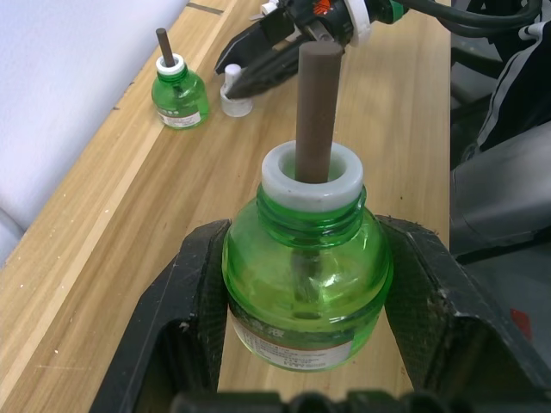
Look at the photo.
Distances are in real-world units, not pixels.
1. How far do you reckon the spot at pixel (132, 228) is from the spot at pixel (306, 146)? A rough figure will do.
21 cm
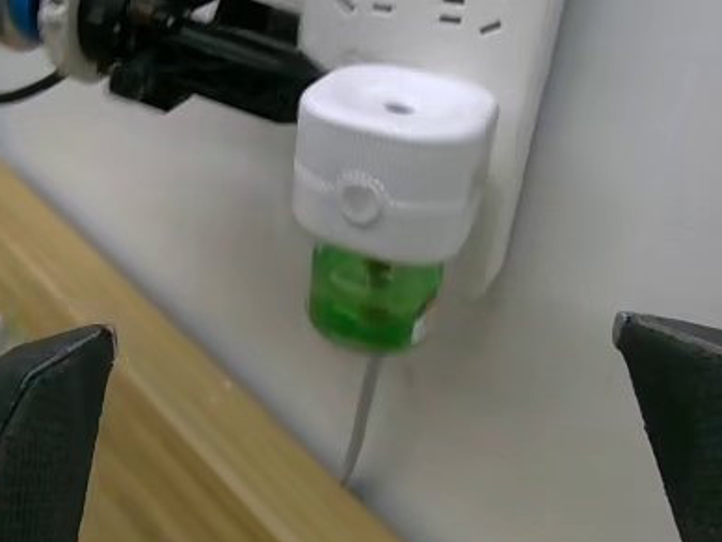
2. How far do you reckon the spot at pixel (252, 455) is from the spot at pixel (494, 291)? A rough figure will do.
20 cm
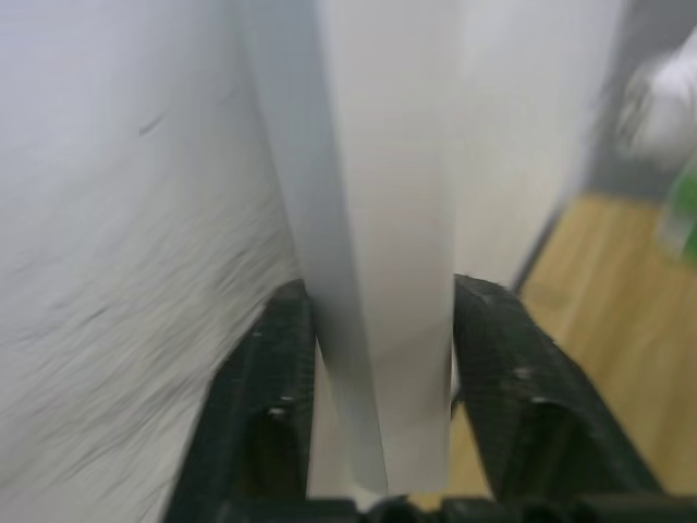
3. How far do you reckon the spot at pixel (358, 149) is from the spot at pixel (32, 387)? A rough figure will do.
8 cm
